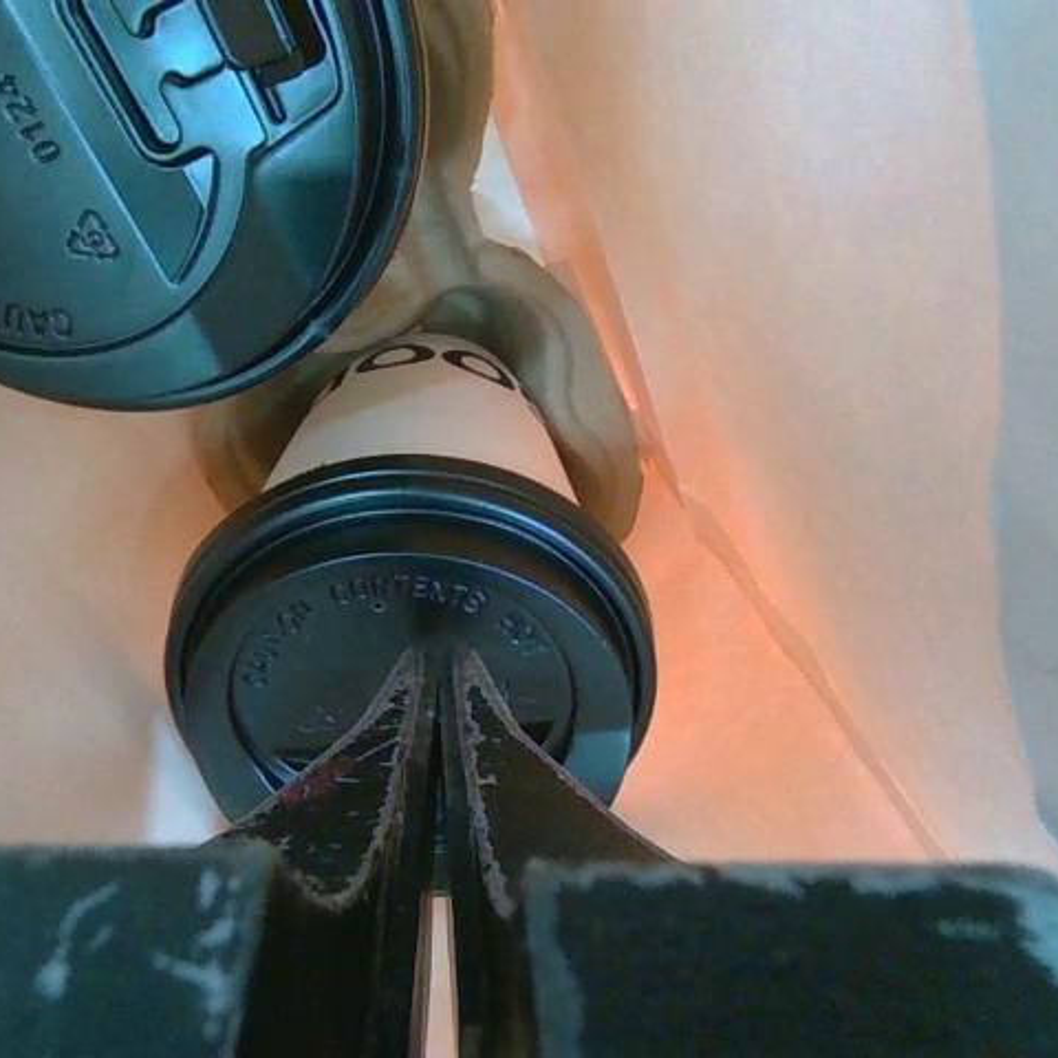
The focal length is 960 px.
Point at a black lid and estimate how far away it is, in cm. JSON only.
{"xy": [408, 549], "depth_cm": 13.2}
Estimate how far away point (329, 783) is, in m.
0.092
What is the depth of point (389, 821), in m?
0.083
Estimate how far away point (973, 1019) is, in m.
0.031
